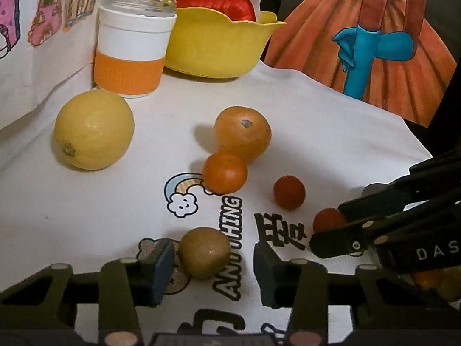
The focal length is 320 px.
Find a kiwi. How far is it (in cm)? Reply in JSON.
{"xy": [205, 251], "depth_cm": 15.6}
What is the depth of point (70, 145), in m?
0.185
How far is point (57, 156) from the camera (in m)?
0.217
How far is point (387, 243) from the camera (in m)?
0.121
